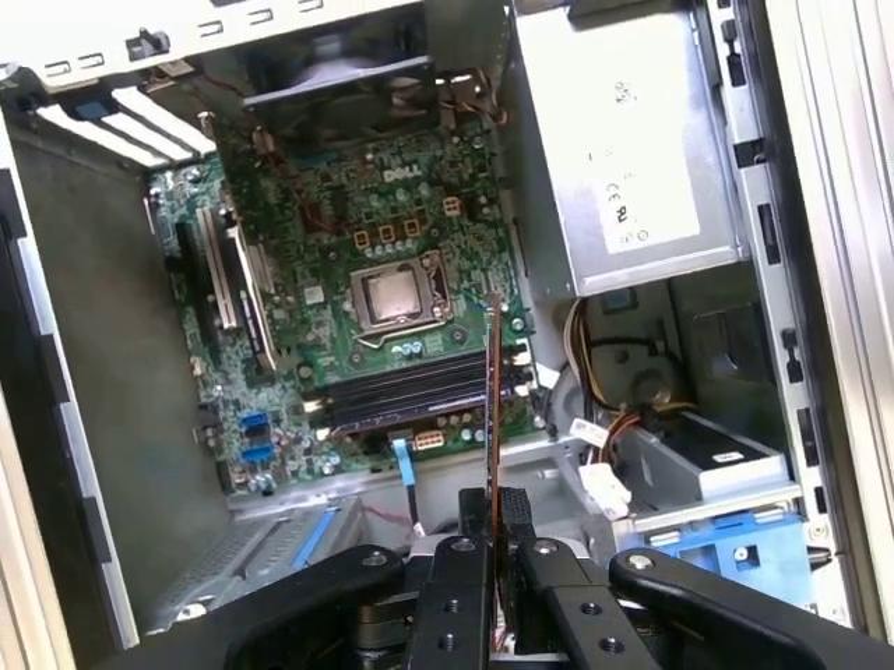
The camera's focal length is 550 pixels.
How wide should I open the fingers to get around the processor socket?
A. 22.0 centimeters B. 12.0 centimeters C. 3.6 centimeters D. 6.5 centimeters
D.
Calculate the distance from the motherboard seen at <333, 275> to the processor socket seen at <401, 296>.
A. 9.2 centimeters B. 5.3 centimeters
B.
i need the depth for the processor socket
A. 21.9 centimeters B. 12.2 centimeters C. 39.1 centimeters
C.
